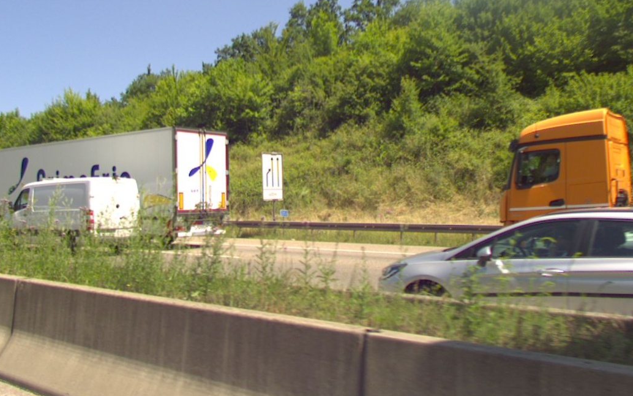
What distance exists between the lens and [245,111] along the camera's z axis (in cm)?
4180

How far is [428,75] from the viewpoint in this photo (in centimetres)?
3528

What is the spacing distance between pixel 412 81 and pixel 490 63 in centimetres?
570

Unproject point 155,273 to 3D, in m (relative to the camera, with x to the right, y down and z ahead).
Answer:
(-3.73, 1.71, 13.82)

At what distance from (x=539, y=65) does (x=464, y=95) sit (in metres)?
3.81

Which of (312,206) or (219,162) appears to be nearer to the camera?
(219,162)

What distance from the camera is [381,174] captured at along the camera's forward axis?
30.9 m

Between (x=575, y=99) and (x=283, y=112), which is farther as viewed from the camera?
(x=283, y=112)

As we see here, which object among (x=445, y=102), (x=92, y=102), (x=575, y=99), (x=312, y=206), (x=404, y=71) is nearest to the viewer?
(x=575, y=99)

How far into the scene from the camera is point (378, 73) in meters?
36.8

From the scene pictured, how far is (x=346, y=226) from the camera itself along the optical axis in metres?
24.0

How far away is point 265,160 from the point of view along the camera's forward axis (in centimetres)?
2631

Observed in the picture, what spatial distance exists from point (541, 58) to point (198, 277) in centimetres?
2487

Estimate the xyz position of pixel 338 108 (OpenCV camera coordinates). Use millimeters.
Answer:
(1276, -5292, 37638)

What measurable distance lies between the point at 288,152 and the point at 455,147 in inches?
468

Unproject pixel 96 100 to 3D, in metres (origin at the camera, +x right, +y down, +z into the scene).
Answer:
(-21.78, -9.36, 58.38)

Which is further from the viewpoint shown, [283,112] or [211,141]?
[283,112]

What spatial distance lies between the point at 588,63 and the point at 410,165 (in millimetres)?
10816

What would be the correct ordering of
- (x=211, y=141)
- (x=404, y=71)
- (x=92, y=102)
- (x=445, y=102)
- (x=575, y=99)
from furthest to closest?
(x=92, y=102) → (x=404, y=71) → (x=445, y=102) → (x=575, y=99) → (x=211, y=141)

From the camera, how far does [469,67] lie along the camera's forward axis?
34609mm

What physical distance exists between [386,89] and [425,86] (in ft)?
10.8

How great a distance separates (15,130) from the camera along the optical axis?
58.8m

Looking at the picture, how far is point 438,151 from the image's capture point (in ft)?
97.8
